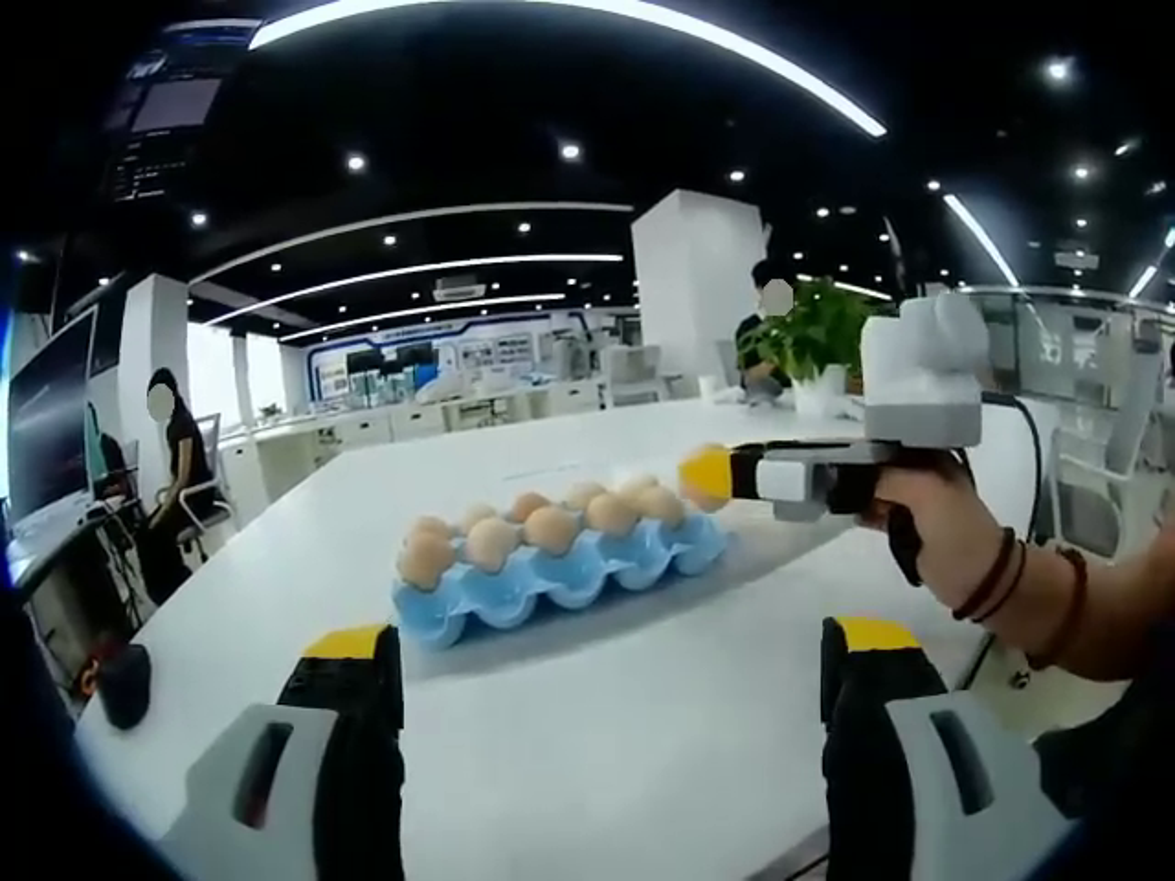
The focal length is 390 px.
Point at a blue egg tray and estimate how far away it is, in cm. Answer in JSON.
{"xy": [503, 610], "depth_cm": 21.9}
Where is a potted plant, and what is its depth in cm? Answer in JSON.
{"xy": [814, 340], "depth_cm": 76.9}
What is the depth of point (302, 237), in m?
2.818
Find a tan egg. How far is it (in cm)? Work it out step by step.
Location: (553, 527)
Edge pixels: (528, 518), (573, 539)
Apparent size = √((573 - 528)² + (539 - 518)²) = 50 px
Actual size ≈ 3.6 cm
Depth = focal length · actual size / apparent size = 390 · 3.6 / 50 = 28.1 cm
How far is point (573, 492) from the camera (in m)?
0.340
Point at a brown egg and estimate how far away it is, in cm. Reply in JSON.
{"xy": [426, 555], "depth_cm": 24.1}
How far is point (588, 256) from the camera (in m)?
5.357
